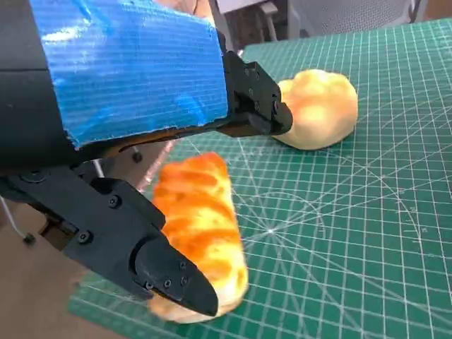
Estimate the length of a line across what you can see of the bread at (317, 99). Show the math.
Actual size ≈ 6.6 cm
Opposite edges: (314, 149), (320, 69)
Size in pixels = √((320 − 314)² + (149 − 69)²) = 80 px
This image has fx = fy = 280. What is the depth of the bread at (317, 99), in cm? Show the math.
Distance from the camera = focal length × actual size ÷ size in pixels = 280 × 6.6 ÷ 80 = 23.1 cm
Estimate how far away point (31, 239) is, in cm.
133.1
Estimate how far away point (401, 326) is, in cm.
13.0
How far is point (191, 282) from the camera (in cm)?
10.2
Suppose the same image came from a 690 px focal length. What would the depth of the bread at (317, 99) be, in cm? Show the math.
Distance from the camera = focal length × actual size ÷ size in pixels = 690 × 6.6 ÷ 80 = 56.9 cm
